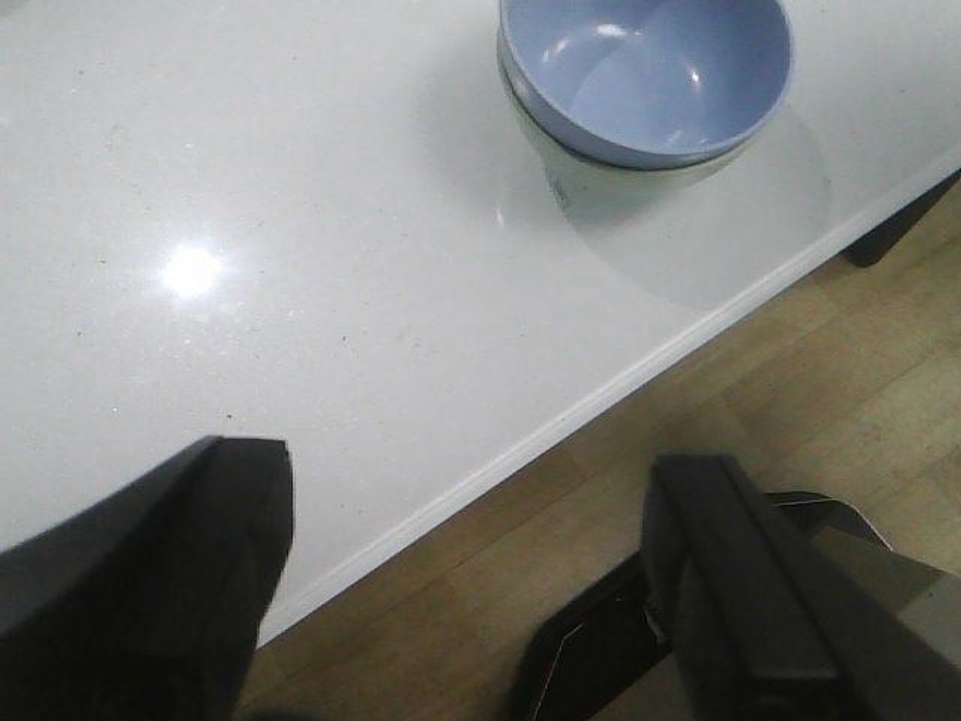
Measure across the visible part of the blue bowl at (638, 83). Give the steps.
Physical size ≈ 11.6 cm
Edges: (511, 84), (787, 84)
Apparent size = 787 - 511 = 276 px
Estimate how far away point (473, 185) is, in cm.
37.0
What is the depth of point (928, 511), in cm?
108.1
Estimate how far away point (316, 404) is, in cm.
33.3
